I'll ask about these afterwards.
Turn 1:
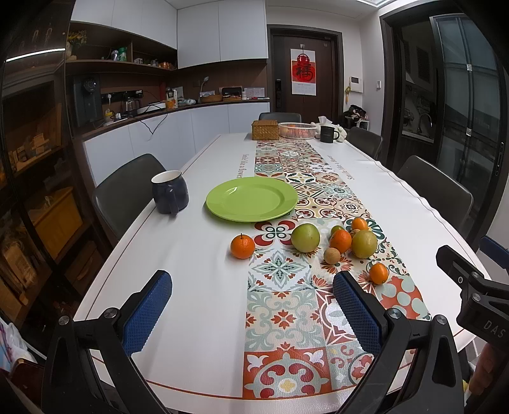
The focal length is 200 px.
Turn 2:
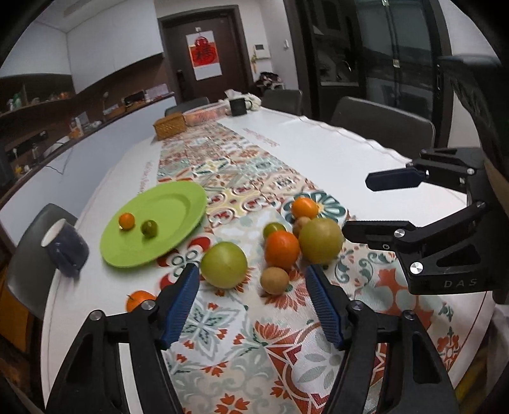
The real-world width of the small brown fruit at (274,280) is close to 3 centimeters.
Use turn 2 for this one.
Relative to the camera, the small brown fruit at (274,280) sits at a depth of 18 centimeters.
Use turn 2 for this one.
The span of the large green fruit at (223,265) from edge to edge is 5 centimeters.
